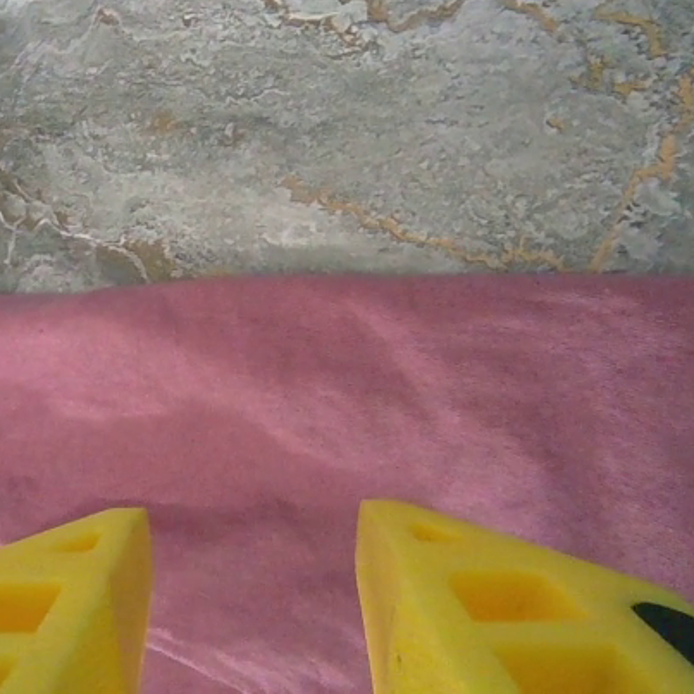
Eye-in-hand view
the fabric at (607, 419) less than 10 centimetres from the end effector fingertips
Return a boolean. True
